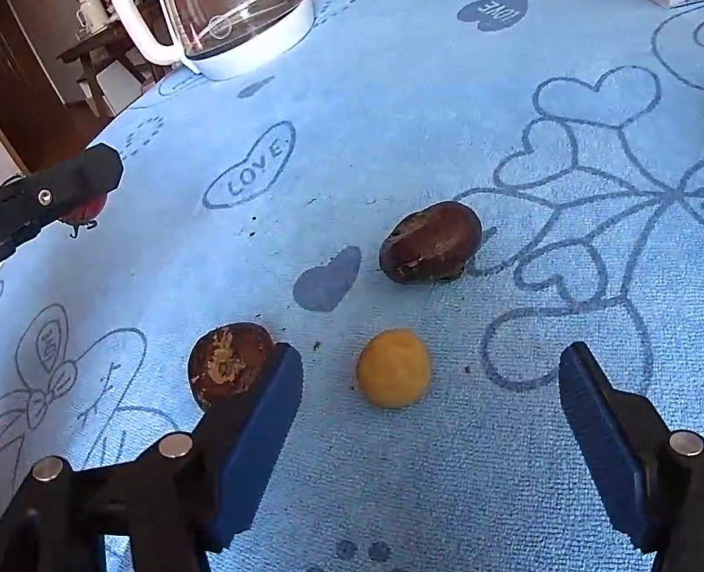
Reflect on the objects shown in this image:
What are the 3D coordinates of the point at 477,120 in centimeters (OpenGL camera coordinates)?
(7.0, 9.3, -24.8)

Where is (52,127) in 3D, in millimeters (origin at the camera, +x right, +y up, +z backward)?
(-3058, 1431, -3836)

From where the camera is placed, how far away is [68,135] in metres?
3.37

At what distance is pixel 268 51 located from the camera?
1.385 ft

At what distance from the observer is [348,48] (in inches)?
14.70

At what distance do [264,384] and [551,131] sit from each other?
19.6 cm

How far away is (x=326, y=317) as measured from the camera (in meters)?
0.20

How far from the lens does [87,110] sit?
3550 millimetres

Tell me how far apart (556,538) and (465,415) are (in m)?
0.05

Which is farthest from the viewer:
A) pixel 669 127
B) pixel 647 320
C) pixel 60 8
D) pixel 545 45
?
pixel 60 8

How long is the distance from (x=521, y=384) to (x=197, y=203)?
0.24 metres

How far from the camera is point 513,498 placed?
0.13m

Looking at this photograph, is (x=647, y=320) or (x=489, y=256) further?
(x=489, y=256)

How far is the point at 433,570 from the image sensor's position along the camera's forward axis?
12.6 centimetres

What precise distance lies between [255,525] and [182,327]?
0.12m

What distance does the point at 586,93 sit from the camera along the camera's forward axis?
226 millimetres

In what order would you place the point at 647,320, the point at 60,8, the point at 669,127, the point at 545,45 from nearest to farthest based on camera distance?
the point at 647,320 → the point at 669,127 → the point at 545,45 → the point at 60,8

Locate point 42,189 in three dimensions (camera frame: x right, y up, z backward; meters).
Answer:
(-0.106, 0.028, -0.133)

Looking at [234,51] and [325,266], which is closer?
[325,266]

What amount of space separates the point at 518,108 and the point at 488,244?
0.10 metres

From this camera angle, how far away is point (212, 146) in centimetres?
34.6

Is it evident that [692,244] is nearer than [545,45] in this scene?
Yes

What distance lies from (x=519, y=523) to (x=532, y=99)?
0.724 ft
